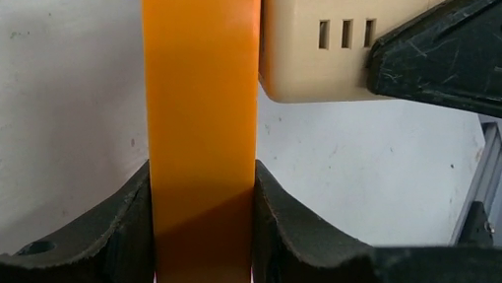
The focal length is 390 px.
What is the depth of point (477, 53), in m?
0.097
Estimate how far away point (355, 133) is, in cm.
33.8
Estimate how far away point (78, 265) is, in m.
0.056
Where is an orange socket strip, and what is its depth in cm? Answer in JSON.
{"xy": [201, 60], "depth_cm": 10.0}
